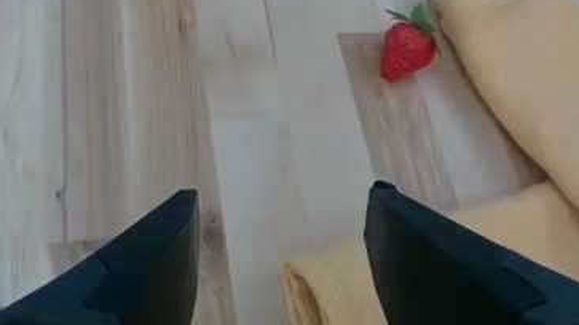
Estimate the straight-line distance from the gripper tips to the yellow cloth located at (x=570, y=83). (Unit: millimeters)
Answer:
290 millimeters.
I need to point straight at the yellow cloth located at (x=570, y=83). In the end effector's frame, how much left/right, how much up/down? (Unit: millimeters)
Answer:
198 millimeters to the right; 31 millimeters down.
